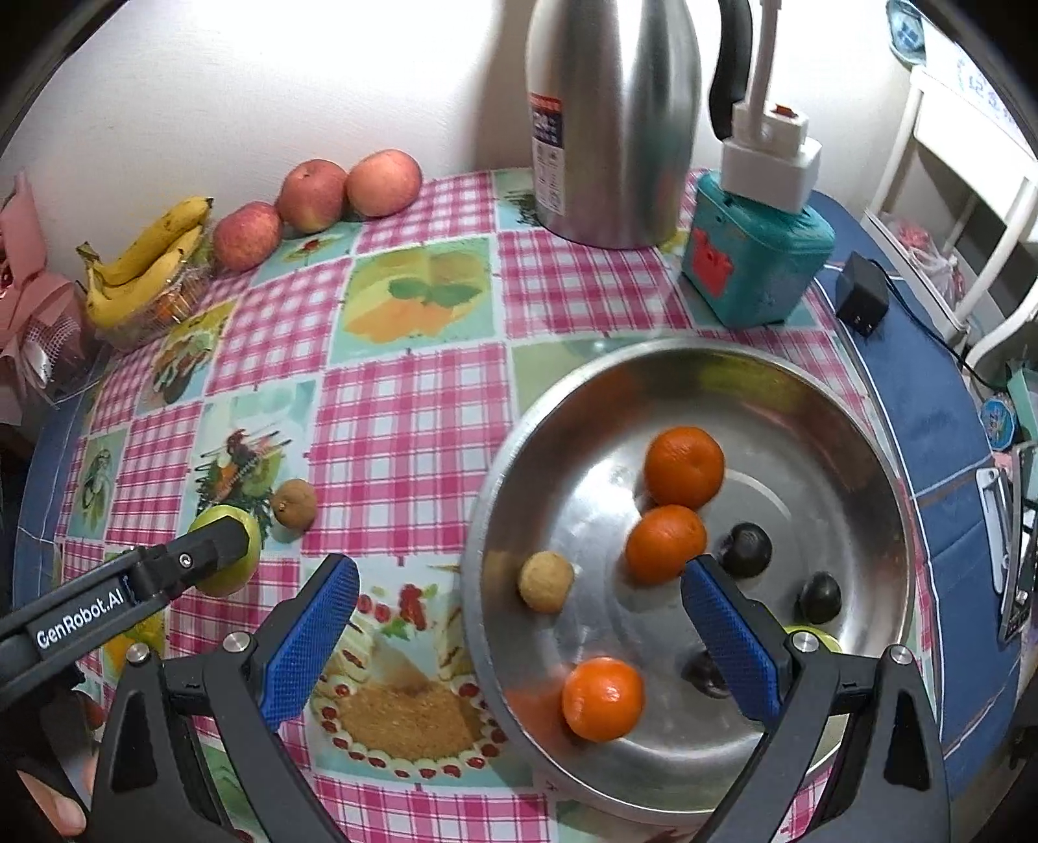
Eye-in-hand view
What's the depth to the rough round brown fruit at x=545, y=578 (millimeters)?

159 millimetres

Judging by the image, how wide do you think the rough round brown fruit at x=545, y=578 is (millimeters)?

22 millimetres

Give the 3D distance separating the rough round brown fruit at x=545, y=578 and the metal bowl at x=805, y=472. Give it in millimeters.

159 millimetres

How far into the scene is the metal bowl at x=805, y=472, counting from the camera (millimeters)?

184 millimetres

